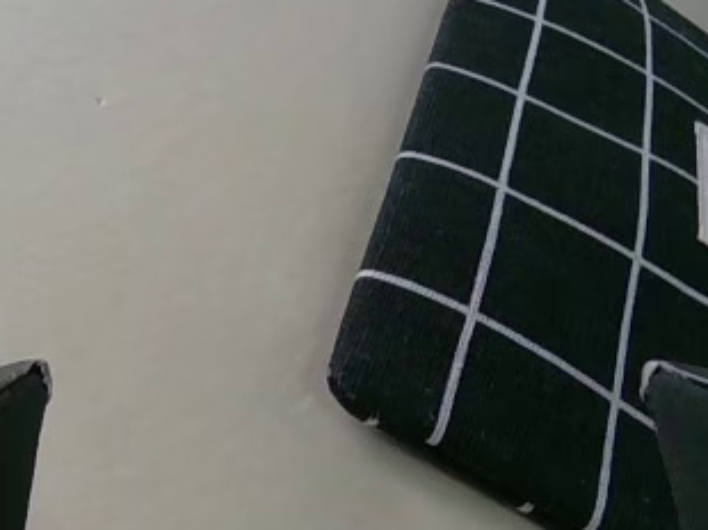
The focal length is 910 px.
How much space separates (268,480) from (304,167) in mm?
79

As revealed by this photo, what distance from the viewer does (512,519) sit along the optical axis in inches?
6.82

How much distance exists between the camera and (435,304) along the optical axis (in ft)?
0.610

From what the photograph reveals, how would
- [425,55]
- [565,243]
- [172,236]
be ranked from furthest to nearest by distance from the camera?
[425,55] > [565,243] > [172,236]

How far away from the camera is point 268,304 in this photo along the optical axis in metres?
0.177

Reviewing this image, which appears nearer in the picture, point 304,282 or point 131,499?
point 131,499

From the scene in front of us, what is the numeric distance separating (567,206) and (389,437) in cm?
8.1

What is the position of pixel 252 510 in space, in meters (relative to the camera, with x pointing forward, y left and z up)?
(0.148, 0.017, -0.041)

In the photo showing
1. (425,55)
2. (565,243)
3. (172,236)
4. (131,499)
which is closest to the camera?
(131,499)

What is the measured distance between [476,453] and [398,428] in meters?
0.016

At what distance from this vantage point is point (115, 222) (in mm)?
172

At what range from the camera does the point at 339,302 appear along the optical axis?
0.611ft

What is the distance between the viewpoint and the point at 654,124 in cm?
26.4

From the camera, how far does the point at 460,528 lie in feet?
0.544

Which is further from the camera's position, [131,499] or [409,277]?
[409,277]

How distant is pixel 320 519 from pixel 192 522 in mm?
23

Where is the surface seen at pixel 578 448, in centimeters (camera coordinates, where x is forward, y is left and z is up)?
(18.0, -4.4, -3.7)

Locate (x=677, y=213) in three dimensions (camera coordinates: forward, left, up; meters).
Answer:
(0.242, -0.083, 0.013)

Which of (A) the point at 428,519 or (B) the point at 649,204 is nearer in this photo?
(A) the point at 428,519

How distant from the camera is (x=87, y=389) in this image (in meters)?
0.148

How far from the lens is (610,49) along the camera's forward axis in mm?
279

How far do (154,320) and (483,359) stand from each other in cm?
6.5

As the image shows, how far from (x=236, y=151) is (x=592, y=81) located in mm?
114
